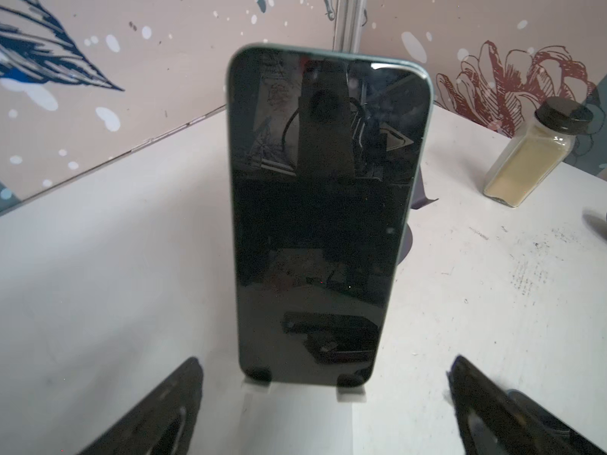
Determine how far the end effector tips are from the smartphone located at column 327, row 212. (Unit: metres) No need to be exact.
0.05
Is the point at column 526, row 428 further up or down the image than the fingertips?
Down
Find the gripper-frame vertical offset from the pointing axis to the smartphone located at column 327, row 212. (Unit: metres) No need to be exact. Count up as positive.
0.04
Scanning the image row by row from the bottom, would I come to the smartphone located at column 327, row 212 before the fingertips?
No
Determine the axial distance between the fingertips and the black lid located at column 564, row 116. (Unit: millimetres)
186
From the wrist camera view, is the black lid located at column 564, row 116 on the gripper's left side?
No
